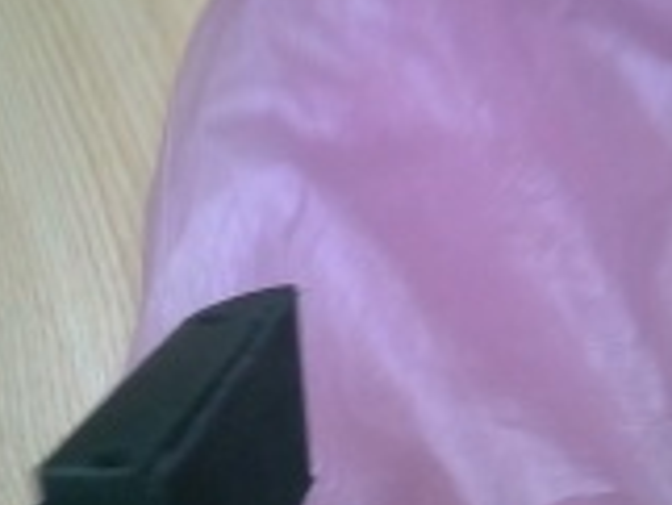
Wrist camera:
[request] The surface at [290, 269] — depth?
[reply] Approximately 15.7 cm.
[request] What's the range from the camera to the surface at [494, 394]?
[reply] About 13.7 cm from the camera.
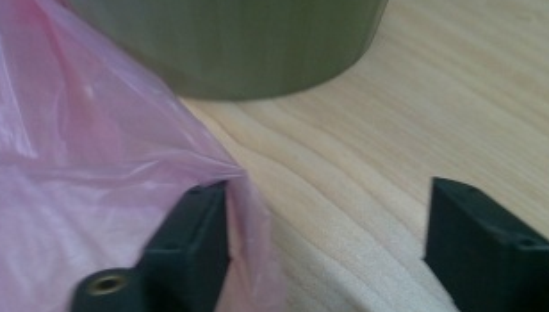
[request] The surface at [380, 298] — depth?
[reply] Approximately 12.5 cm.
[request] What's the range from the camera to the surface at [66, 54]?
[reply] About 17.6 cm from the camera.
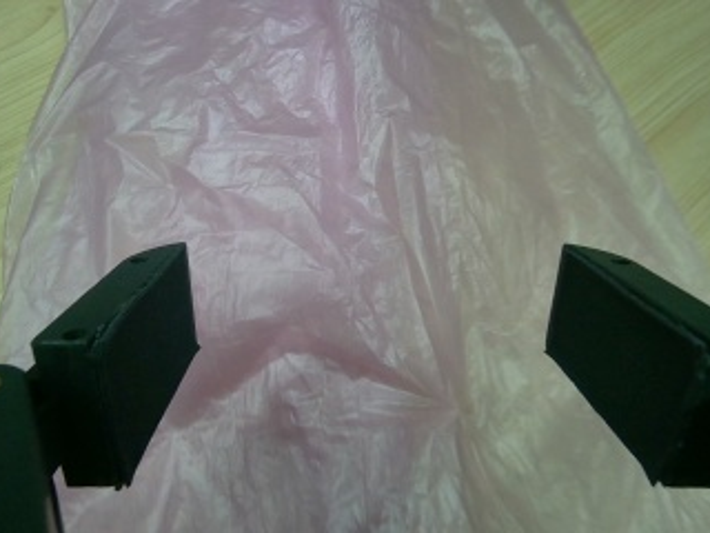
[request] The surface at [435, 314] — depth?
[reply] Approximately 13.9 cm.
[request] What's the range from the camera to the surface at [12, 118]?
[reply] About 17.5 cm from the camera.
